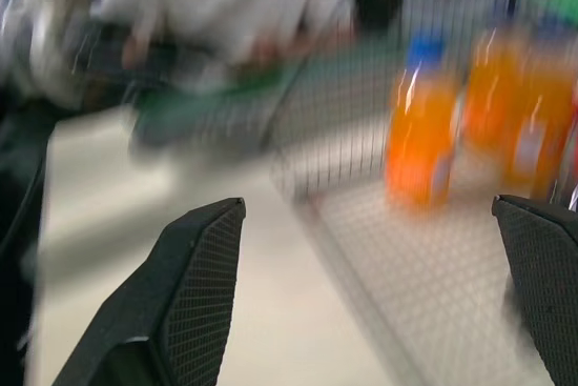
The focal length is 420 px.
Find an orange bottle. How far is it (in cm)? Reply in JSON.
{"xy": [424, 126], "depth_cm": 36.0}
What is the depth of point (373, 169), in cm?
44.0
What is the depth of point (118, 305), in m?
0.06
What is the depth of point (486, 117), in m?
0.43
